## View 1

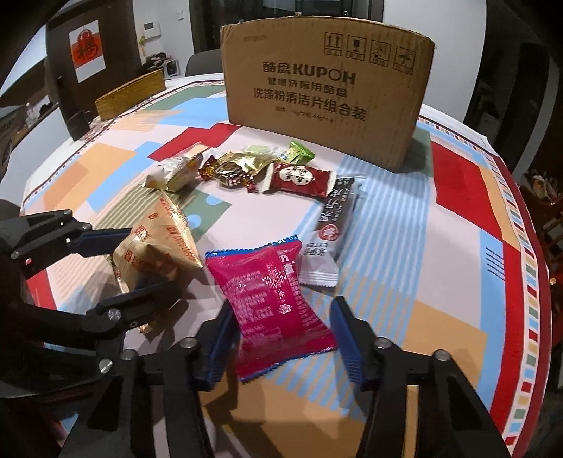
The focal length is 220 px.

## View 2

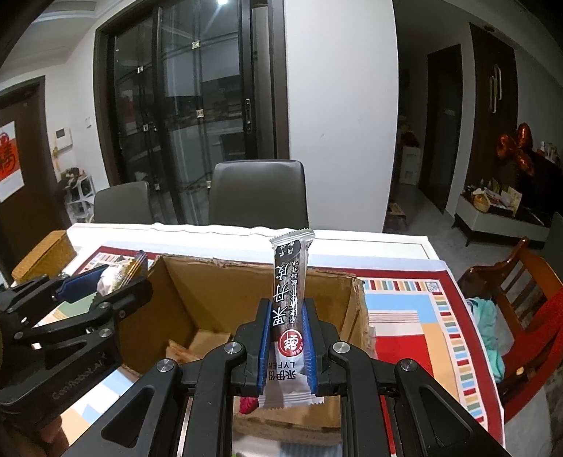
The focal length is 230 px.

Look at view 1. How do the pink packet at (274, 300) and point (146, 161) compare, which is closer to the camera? the pink packet at (274, 300)
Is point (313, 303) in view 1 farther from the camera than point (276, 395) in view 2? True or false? true
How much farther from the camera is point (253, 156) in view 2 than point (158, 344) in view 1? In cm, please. 121.9 cm
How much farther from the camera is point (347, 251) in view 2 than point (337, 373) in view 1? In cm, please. 38.0 cm
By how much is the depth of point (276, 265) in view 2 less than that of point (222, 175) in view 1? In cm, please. 4.7 cm
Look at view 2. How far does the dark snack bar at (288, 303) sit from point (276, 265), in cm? about 2.6 cm
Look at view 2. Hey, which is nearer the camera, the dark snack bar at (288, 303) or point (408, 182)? the dark snack bar at (288, 303)
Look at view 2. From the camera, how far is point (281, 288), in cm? about 11.9 cm
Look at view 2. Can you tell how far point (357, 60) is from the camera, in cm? about 86.2 cm
